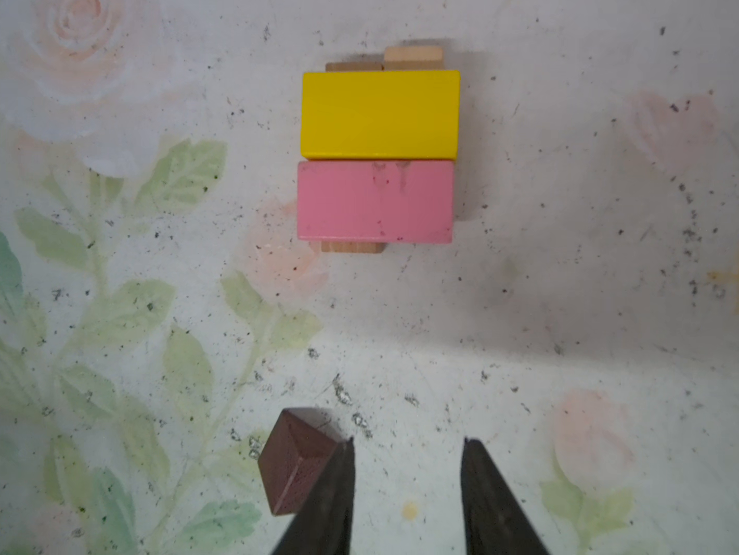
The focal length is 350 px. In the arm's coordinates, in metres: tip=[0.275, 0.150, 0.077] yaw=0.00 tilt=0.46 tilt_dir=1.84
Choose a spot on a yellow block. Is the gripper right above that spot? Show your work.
Yellow block: at (373, 115)
Where the gripper would land: (423, 373)
Offset right in the image ≈ -0.016 m
Offset up in the image ≈ 0.100 m
Image right, in the arm's axes = (cos(yaw), sin(yaw)) = (cos(0.00), sin(0.00)) = (1.000, 0.000)
Image up, in the arm's axes = (-sin(yaw), cos(yaw)) = (0.000, 1.000)
Move = offset right · image right + offset up · image up = -0.016 · (1.000, 0.000) + 0.100 · (0.000, 1.000) = (-0.016, 0.100) m
Goal = tip + move = (0.275, 0.150) + (-0.016, 0.100) = (0.259, 0.250) m
Length of the move = √((-0.016)² + 0.100²) = 0.101 m
Lined up (within 0.02 m)? 0.101 ≥ 0.02, so no
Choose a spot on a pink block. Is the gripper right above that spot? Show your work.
Pink block: at (363, 200)
Where the gripper would land: (423, 373)
Offset right in the image ≈ -0.021 m
Offset up in the image ≈ 0.071 m
Image right, in the arm's axes = (cos(yaw), sin(yaw)) = (cos(0.00), sin(0.00)) = (1.000, 0.000)
Image up, in the arm's axes = (-sin(yaw), cos(yaw)) = (0.000, 1.000)
Move = offset right · image right + offset up · image up = -0.021 · (1.000, 0.000) + 0.071 · (0.000, 1.000) = (-0.021, 0.071) m
Goal = tip + move = (0.275, 0.150) + (-0.021, 0.071) = (0.254, 0.221) m
Length of the move = √((-0.021)² + 0.071²) = 0.074 m
Lined up (within 0.02 m)? 0.074 ≥ 0.02, so no
